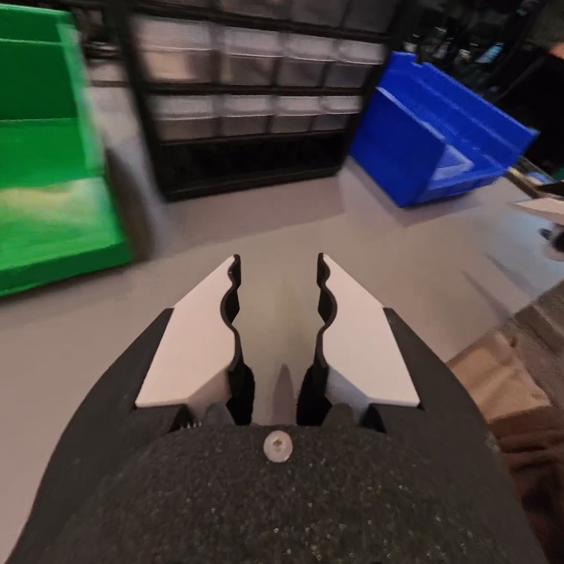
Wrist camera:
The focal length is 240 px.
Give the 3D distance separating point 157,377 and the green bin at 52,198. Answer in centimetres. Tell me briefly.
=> Somewhere around 30.4 centimeters.
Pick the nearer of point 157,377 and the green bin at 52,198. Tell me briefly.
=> It looks like point 157,377 is nearer.
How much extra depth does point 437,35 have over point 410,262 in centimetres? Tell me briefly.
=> Something like 187.1 centimeters.
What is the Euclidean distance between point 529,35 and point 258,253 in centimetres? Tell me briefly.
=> ~200.3 centimeters
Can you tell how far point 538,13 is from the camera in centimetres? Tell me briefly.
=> Looks like 116.8 centimeters.
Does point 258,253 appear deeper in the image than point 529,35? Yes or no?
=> No.
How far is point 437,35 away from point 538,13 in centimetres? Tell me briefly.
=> That's roughly 139.2 centimeters.
